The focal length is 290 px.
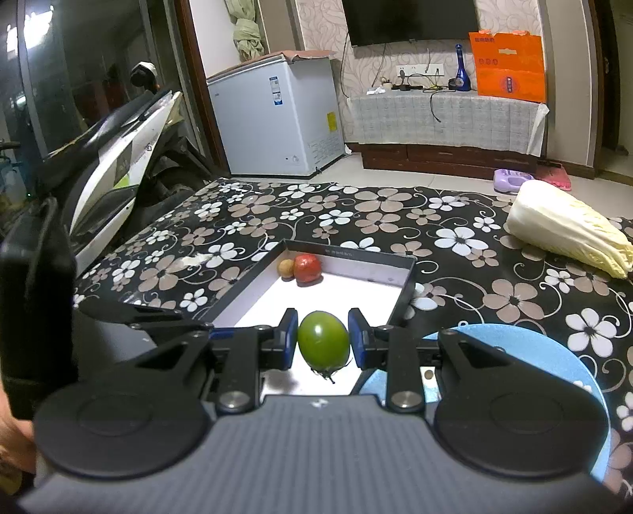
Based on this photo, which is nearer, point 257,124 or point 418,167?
point 418,167

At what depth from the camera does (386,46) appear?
5.594ft

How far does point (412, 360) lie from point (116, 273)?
0.580 m

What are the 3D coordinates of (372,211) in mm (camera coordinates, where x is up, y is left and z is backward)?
(53, -85, -485)

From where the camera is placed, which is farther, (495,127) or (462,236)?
(495,127)

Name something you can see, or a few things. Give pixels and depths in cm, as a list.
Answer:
- green fruit [323, 340]: 12.4 cm

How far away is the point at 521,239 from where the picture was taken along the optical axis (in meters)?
0.327

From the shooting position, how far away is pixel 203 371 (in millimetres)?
70

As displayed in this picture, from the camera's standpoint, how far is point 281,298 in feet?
1.117

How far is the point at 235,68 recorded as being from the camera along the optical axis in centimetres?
171.7

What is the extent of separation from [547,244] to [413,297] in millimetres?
199

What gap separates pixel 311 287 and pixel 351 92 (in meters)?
2.105

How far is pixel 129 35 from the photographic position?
1.509 meters

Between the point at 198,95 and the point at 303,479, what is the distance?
2.469m

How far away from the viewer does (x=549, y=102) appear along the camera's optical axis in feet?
4.221

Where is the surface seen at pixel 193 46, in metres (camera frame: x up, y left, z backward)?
(1.509, 0.982, -1.720)

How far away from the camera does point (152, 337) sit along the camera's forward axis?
162 millimetres

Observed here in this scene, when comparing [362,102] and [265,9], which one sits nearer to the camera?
[362,102]
